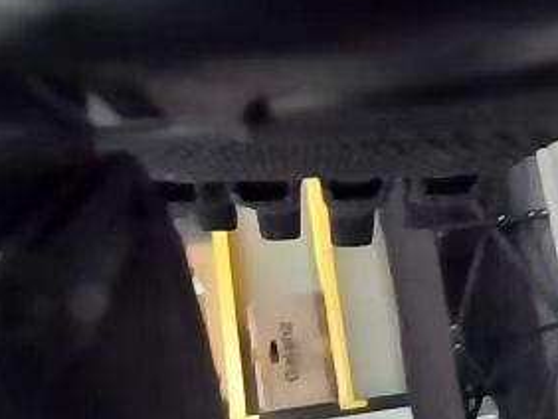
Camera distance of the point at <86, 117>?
6.3cm or so.
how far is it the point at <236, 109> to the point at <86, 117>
About 1.6cm.
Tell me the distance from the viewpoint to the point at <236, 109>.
Depth: 6.4cm.
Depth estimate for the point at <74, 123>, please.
Roughly 6.3cm.
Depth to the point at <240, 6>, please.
Roughly 5.5cm.
